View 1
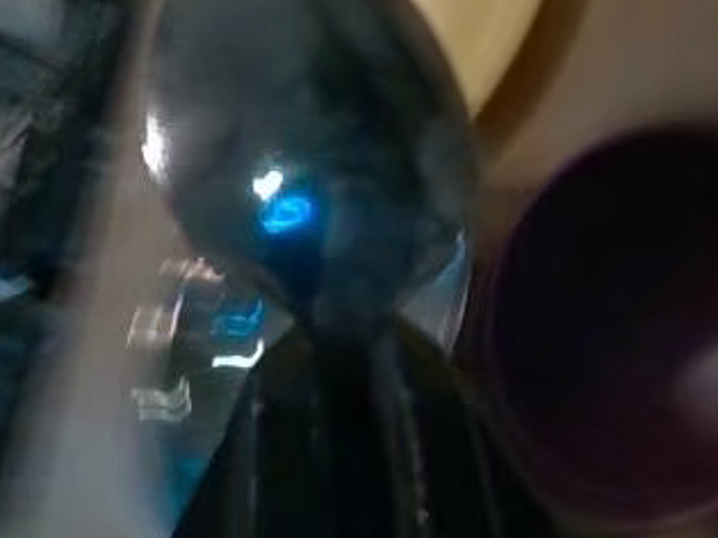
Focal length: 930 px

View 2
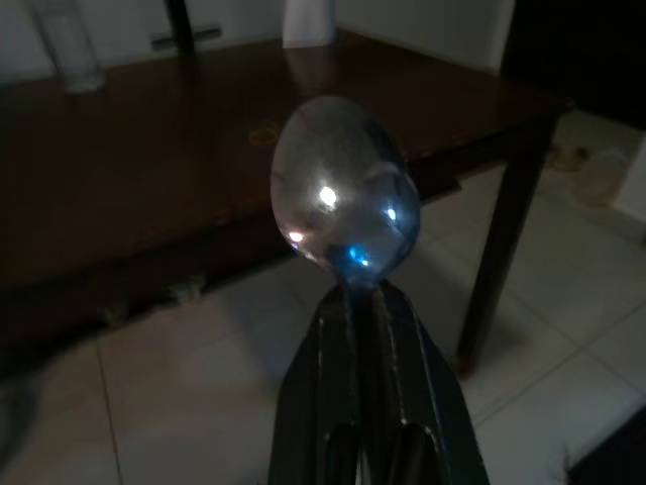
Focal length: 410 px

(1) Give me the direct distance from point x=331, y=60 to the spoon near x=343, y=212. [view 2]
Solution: ~76.4 centimetres
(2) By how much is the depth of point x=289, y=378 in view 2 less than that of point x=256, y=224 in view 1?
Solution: 2.7 centimetres
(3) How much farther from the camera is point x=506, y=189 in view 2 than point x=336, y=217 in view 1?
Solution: 55.6 centimetres
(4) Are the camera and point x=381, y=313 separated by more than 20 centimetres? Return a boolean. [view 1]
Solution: false
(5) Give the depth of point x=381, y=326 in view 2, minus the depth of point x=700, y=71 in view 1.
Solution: -21.9 centimetres
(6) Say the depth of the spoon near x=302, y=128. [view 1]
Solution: ~10.6 centimetres
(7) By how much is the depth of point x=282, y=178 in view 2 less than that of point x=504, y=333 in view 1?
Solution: 12.3 centimetres
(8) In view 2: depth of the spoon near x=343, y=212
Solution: ~10.6 centimetres
